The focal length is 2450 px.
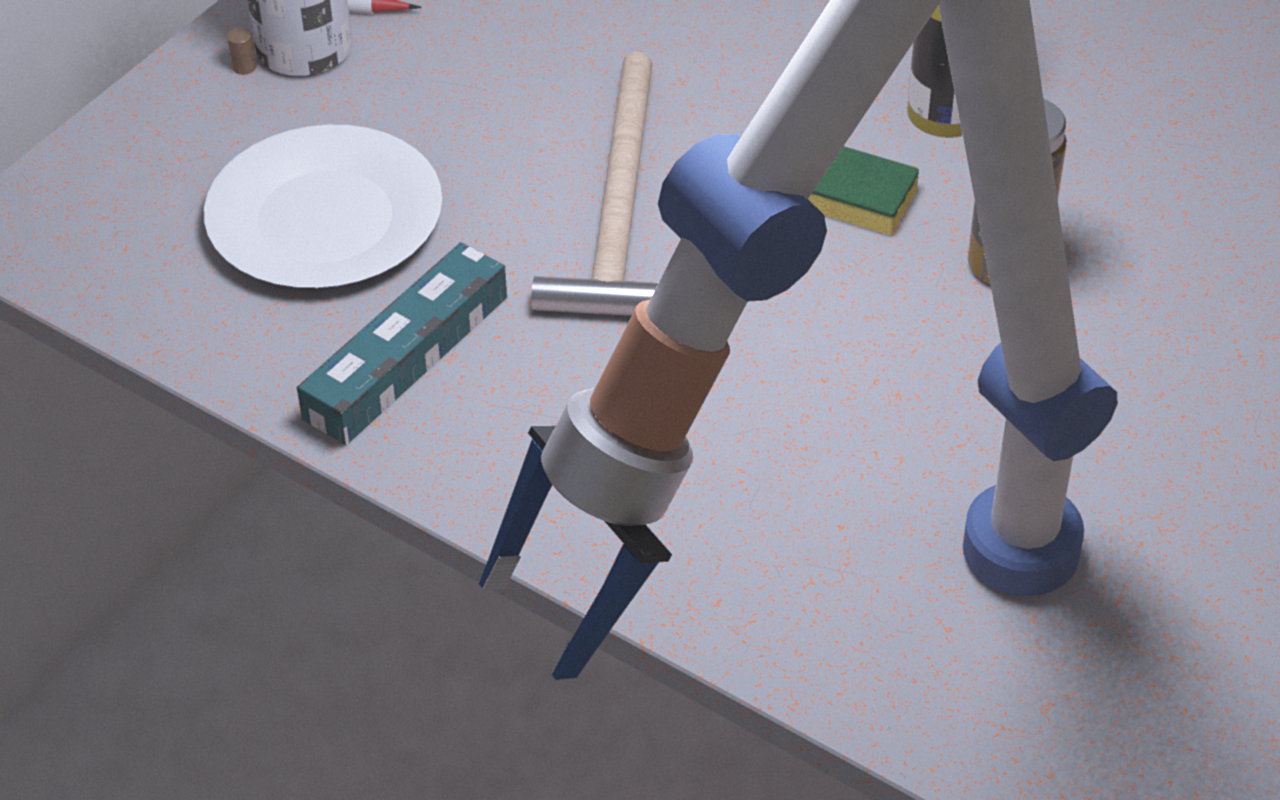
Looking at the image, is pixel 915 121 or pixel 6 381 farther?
pixel 6 381

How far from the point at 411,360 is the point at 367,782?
2.934 ft

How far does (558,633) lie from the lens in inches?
106.59

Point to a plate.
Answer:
(322, 205)

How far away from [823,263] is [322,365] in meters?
0.40

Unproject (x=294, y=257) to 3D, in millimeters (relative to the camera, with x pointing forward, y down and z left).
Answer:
(1910, -111, 269)

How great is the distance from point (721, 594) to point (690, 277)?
1.485ft

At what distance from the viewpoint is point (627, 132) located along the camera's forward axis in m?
1.97

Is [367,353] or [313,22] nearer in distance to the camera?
[367,353]

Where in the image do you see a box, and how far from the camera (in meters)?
[402, 343], 1.801 meters

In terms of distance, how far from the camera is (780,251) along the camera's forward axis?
4.157ft

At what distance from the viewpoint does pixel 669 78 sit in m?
2.06

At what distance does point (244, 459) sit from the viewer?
9.301ft

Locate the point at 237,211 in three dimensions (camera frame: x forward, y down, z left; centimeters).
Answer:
(193.7, -14.9, 31.8)

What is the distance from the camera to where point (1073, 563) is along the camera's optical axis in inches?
66.02

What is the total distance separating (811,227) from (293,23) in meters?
0.86

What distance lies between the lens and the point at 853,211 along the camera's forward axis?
192.2 cm

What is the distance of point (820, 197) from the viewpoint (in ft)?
6.33

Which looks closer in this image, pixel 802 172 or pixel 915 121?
pixel 802 172
